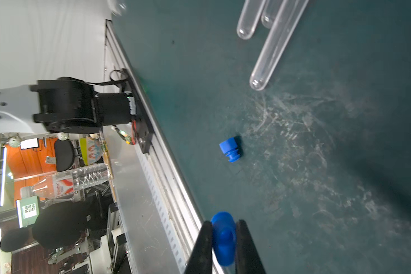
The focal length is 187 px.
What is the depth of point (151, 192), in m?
0.373
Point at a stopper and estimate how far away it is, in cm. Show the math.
Location: (224, 240)
Endpoints: (212, 239), (236, 238)
Apparent span = √((236 - 212)² + (239 - 238)²) = 24 px
Real span ≈ 1.1 cm
Distance = focal length · real span / apparent span = 187 · 1.1 / 24 = 8.6 cm
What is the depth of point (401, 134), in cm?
9.7
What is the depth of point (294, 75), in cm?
13.7
